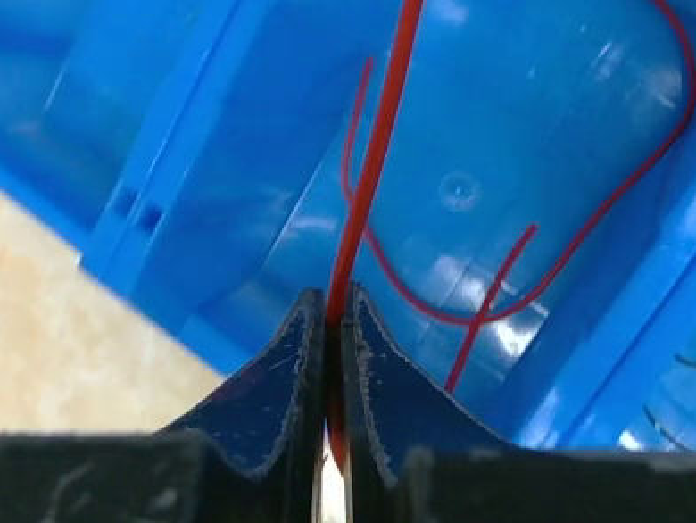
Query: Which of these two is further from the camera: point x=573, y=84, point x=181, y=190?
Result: point x=573, y=84
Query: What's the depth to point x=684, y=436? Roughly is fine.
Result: around 294 millimetres
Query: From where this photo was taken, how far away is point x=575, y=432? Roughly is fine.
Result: around 200 millimetres
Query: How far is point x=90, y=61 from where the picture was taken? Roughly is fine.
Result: around 361 millimetres
